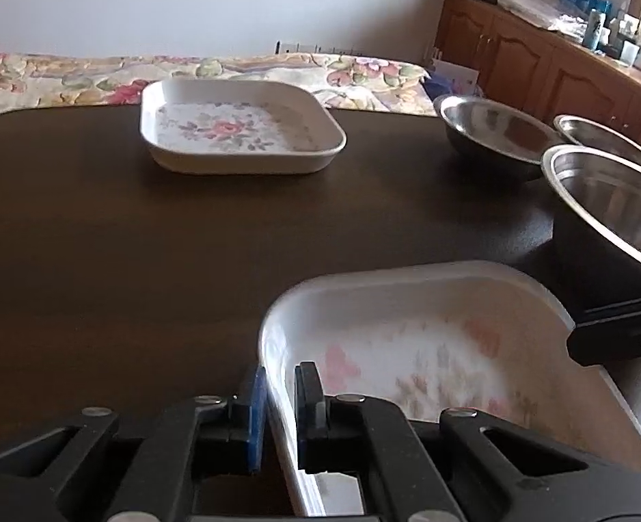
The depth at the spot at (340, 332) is 215 mm.
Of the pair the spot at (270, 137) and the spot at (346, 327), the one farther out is the spot at (270, 137).
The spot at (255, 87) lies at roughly 450 mm from the camera.
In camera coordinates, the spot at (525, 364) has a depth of 219 mm.
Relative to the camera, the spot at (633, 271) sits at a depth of 260 mm.
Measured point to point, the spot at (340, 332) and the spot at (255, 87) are 310 mm apart.
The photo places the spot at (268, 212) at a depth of 319 mm.
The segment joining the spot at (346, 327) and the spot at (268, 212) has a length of 126 mm.
